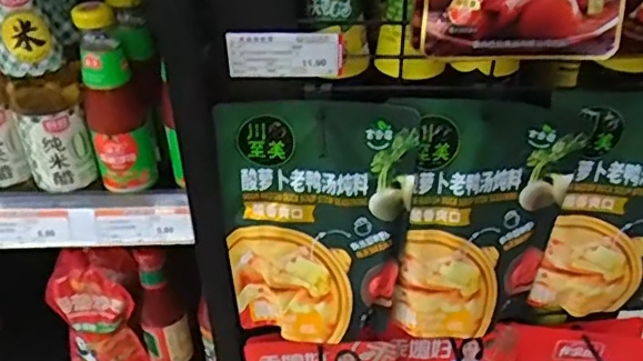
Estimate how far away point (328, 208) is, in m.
0.601
